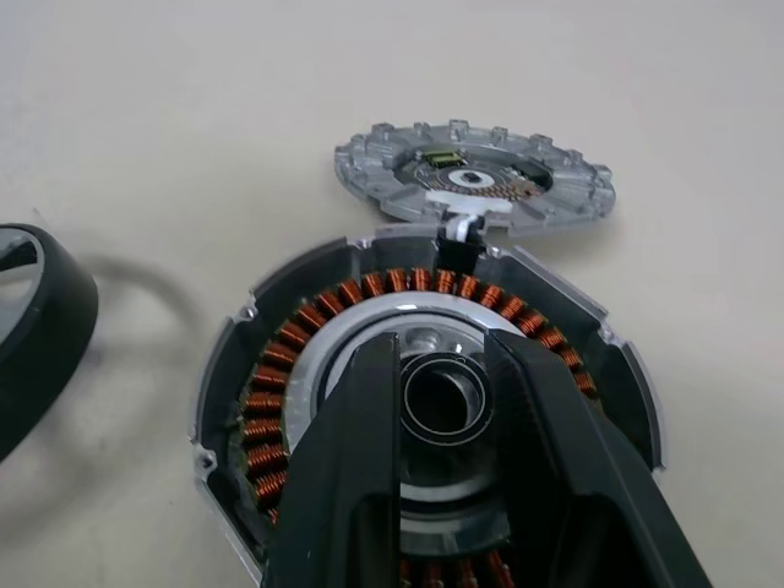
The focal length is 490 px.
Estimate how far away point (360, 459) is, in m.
0.06
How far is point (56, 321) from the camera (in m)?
0.10
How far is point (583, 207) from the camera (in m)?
0.14
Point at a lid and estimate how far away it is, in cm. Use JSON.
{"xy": [429, 174], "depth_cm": 16.3}
